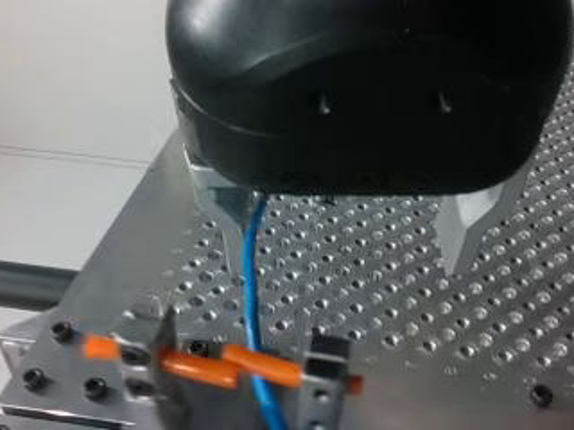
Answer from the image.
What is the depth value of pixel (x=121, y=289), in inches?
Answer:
Around 12.3 inches.
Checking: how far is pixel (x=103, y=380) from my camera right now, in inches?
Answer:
Around 10.3 inches.
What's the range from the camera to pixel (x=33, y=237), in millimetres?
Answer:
Around 1355 millimetres.
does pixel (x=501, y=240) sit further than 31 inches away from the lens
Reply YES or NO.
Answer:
NO.
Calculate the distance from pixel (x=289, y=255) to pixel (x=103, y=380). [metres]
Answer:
Around 0.131 metres.
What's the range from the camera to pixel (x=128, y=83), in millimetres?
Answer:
Around 1437 millimetres.
